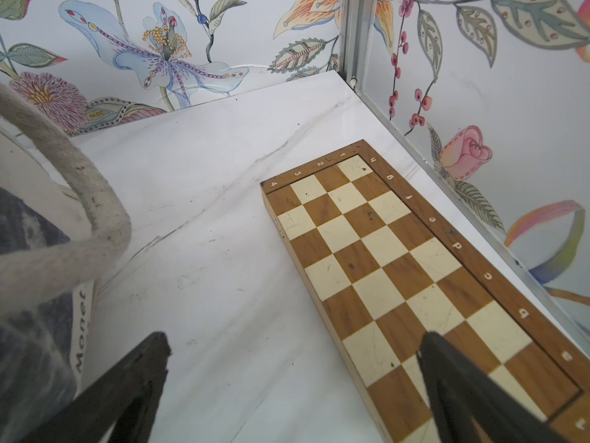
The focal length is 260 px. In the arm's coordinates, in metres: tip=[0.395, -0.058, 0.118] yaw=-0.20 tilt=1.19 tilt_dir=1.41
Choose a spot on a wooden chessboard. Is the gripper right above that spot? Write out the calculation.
Wooden chessboard: at (398, 278)
Where the gripper would land: (305, 394)
Gap right in the picture ≈ 0.069 m
Gap up in the picture ≈ 0.061 m
Picture right, in the arm's axes = (cos(yaw), sin(yaw)) = (cos(-0.20), sin(-0.20)) = (0.980, -0.199)
Picture up, in the arm's axes = (-sin(yaw), cos(yaw)) = (0.199, 0.980)
Move = gap right × picture right + gap up × picture up = 0.069 × (0.980, -0.199) + 0.061 × (0.199, 0.980) = (0.080, 0.046) m
New position = tip + move = (0.395, -0.058) + (0.080, 0.046) = (0.475, -0.012) m
Length of the move = √(0.080² + 0.046²) = 0.092 m
Lined up (within 0.02 m)? 0.092 ≥ 0.02, so no
